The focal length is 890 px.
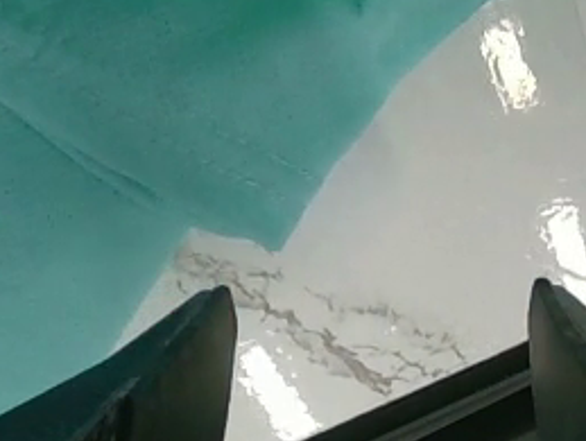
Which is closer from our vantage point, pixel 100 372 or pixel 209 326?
pixel 100 372

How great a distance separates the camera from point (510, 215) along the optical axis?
200 millimetres

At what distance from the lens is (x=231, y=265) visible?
0.643ft

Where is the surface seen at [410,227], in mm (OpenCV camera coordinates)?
(27, 1, 198)

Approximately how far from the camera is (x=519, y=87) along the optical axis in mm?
184

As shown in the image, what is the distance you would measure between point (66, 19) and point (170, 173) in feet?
0.111

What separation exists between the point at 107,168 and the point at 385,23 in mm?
59

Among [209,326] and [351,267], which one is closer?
[209,326]

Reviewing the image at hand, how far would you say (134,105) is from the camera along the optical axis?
0.166m

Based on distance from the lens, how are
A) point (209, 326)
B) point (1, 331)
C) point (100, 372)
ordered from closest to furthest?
point (100, 372), point (209, 326), point (1, 331)

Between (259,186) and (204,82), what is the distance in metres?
0.024

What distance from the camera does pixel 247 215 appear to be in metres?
0.181

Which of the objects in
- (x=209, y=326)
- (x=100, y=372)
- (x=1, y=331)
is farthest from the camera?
(x=1, y=331)

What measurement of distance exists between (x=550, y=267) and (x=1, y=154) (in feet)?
0.410

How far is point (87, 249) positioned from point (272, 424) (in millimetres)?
69

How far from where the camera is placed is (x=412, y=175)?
7.52 inches

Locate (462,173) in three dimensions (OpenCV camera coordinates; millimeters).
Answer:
(37, -11, 192)

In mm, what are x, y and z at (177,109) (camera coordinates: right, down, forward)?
(-21, -21, 167)

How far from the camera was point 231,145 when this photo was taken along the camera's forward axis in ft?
0.566

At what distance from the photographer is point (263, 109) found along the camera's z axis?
17.0cm

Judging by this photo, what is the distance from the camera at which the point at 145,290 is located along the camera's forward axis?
19.1 centimetres
